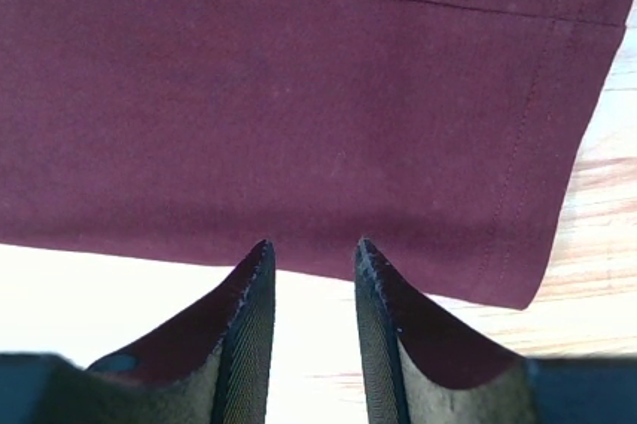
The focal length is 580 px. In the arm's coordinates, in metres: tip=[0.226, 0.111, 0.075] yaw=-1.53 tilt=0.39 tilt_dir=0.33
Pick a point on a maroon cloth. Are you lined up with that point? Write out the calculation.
Maroon cloth: at (182, 42)
Where the gripper would land: (336, 159)
Error right in the picture ~ -0.049 m
Error up in the picture ~ 0.040 m
Picture right, in the arm's axes = (cos(yaw), sin(yaw)) = (cos(-1.53), sin(-1.53)) = (0.041, -0.999)
Picture up, in the arm's axes = (-sin(yaw), cos(yaw)) = (0.999, 0.041)
Move = error right * picture right + error up * picture up = -0.049 * (0.041, -0.999) + 0.040 * (0.999, 0.041) = (0.038, 0.051) m
New position = tip + move = (0.226, 0.111) + (0.038, 0.051) = (0.264, 0.162) m
Distance to move = sqrt(0.038**2 + 0.051**2) = 0.064 m
Lined up (within 0.02 m)? 0.064 >= 0.02, so no
